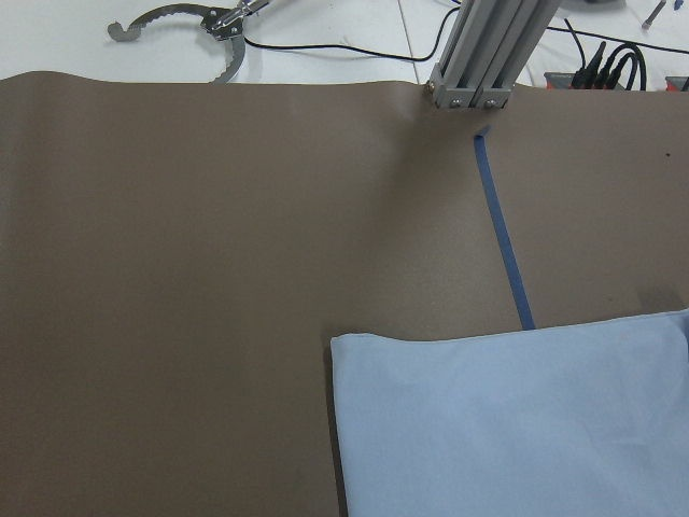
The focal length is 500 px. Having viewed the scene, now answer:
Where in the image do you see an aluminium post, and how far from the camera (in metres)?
[484,53], 0.394 metres

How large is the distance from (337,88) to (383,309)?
0.207 metres

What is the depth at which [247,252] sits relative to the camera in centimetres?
36.1

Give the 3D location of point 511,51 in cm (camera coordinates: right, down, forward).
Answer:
(13.3, -16.8, 39.9)

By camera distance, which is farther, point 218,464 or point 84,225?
point 84,225

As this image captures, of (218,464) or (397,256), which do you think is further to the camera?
(397,256)

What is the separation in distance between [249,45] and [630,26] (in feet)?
1.794

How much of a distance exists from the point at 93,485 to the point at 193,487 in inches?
2.20

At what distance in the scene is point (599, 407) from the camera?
0.343 metres

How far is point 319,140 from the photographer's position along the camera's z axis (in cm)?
41.4

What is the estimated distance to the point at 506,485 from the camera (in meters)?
0.313

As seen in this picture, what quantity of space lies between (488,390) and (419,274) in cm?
9.5

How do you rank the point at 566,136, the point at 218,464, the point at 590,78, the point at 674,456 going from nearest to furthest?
the point at 218,464 < the point at 674,456 < the point at 566,136 < the point at 590,78

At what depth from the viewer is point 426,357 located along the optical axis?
1.127 ft

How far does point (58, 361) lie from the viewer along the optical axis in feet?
1.021

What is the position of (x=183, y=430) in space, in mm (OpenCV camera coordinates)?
(-98, 102, 304)

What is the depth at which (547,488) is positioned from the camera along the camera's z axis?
315 millimetres

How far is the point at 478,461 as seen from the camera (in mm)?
317
